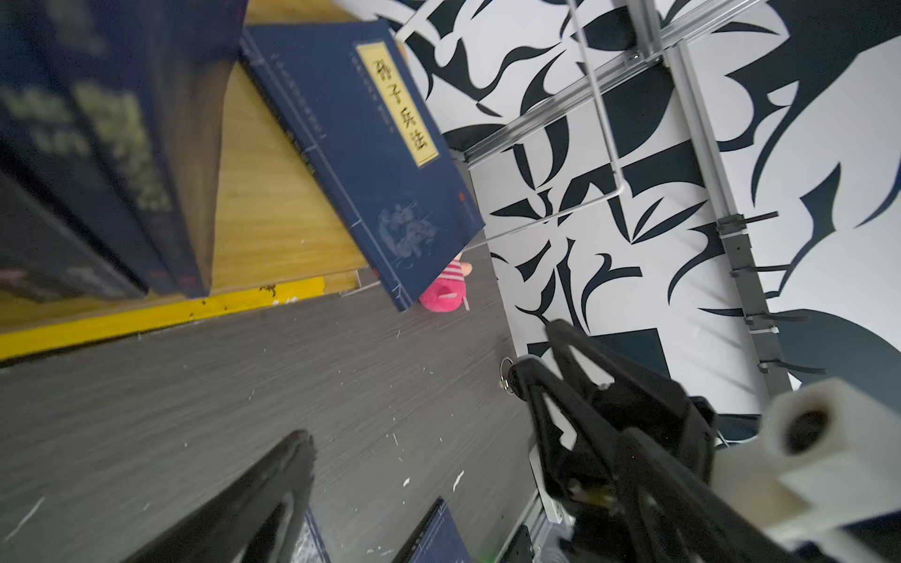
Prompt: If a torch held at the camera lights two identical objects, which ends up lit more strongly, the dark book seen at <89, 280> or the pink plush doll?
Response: the dark book

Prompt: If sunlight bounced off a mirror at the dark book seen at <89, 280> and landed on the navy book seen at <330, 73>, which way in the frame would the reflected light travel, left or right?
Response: right

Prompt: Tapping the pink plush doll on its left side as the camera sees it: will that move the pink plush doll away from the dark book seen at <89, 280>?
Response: yes

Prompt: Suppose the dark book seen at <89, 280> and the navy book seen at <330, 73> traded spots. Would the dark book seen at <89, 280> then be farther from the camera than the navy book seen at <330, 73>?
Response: yes

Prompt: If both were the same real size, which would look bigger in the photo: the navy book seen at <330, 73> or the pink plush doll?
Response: the navy book

